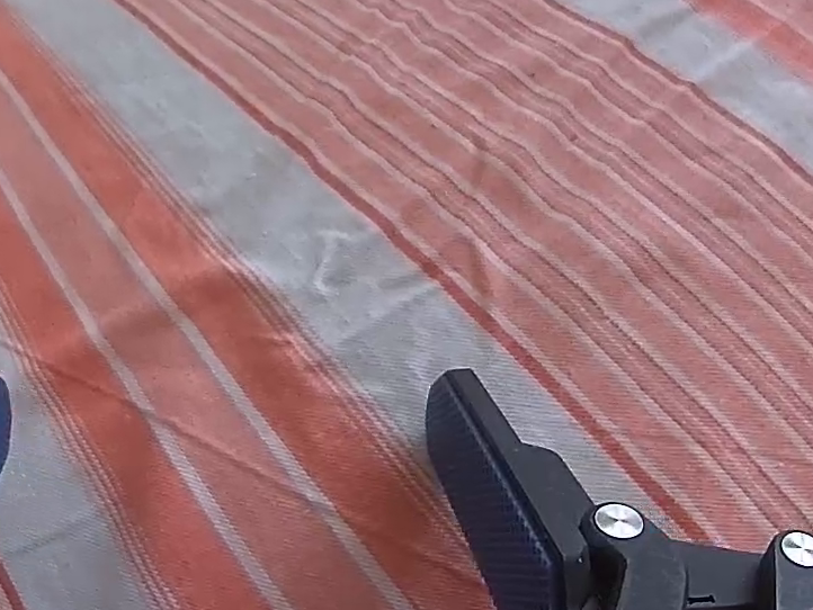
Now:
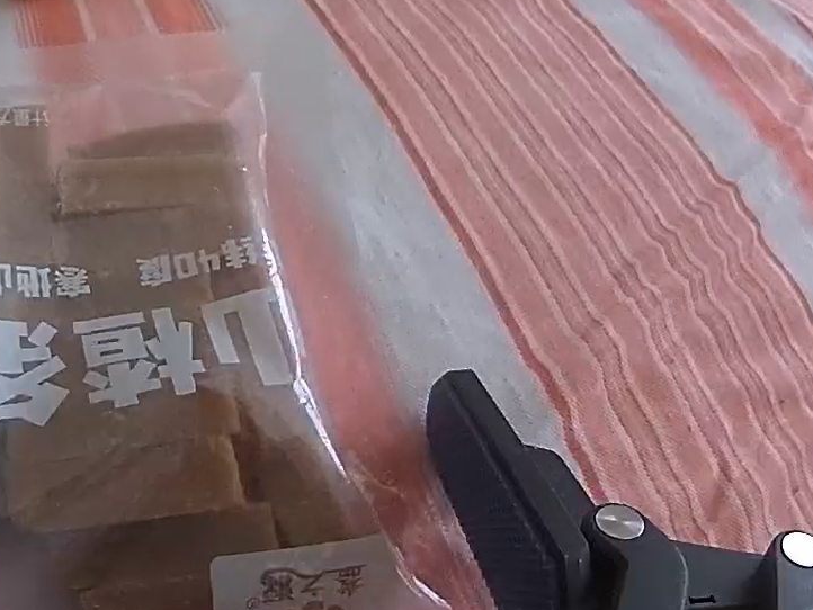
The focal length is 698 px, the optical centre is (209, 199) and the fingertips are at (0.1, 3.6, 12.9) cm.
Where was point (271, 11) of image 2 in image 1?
out of view
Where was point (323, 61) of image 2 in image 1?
[91, 4]
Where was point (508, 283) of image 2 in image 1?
[246, 86]
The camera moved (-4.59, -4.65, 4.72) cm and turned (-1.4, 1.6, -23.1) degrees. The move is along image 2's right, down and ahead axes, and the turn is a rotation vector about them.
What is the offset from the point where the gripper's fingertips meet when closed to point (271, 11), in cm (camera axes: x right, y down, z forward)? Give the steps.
In image 1: out of view, so can't triangulate
Estimated depth: about 19.4 cm
Right of the camera: about 1.8 cm
Down from the camera: about -5.4 cm
Offset = (right, down, depth) - fingertips = (1.8, -5.4, 19.4) - (0.1, 3.6, 12.9) = (1.7, -9.0, 6.5) cm
Is that point where the fingertips would close? no
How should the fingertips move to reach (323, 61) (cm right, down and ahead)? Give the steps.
In image 1: (91, 4)
Lens distortion: small
Without the rotation = (91, 4) rotated by (1.4, -1.6, 23.1) degrees = (161, -50)
Shift in x = 161 - 323 = -162 px
Pixels from centre = 161 - 209 = -48 px
Depth = (focal length * move right - pixels from centre * move ahead) / shift = (698 * (-4.59) - (-48) * 4.72) / (-162) = (-3203.82 - (-226.56)) / (-162) = -2977.26 / (-162) = 18.4 cm
Right of the camera = (x - centre x) * depth / focal length = (323 - 209) * 18.4 / 698 = 3.0 cm
Down from the camera = (y - centre y) * depth / focal length = (61 - 199) * 18.4 / 698 = -3.6 cm
Offset = (right, down, depth) - fingertips = (3.0, -3.6, 18.4) - (0.1, 3.6, 12.9) = (2.9, -7.2, 5.5) cm
Is that point where the fingertips would close? no
